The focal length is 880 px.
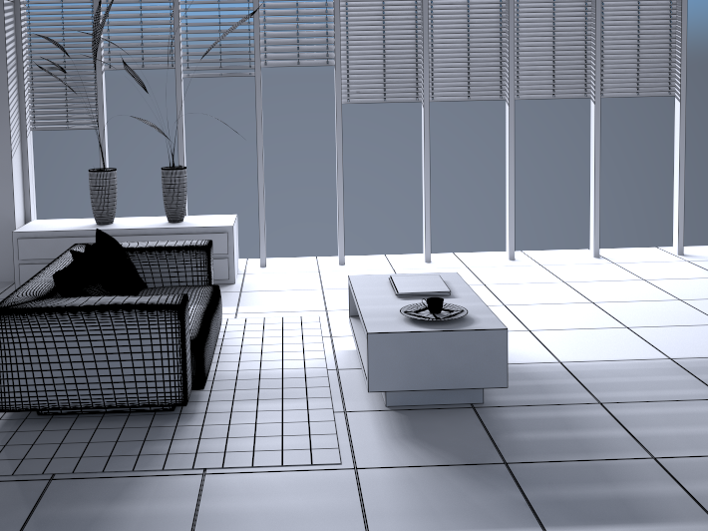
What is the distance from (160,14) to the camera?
699cm

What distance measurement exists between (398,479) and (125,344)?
138 cm

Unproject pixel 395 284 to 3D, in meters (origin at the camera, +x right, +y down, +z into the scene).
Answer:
(0.23, 0.10, 4.90)

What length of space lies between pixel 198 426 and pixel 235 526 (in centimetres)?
93

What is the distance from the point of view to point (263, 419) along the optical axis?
163 inches

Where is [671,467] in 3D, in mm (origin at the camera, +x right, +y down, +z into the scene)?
(1244, 782, 3641)

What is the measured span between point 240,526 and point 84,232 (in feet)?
13.0

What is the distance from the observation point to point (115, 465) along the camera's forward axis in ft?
12.0

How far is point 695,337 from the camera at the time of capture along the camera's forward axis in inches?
209

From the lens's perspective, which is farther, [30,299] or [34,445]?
[30,299]

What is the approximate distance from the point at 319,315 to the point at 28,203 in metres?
2.86

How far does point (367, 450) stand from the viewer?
380cm

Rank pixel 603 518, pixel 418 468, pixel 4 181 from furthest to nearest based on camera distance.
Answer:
pixel 4 181 > pixel 418 468 > pixel 603 518

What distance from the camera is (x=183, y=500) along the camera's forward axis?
11.1ft

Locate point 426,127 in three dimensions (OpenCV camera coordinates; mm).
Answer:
(599, -1141, 7222)

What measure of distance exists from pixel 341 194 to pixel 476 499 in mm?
4194

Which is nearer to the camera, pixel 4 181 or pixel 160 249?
pixel 160 249

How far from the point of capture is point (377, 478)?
140 inches

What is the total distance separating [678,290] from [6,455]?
4.65 meters

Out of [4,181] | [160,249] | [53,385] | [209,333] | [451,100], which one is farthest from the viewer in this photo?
[451,100]

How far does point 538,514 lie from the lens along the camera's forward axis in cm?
328

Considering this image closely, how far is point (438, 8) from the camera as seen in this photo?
281 inches
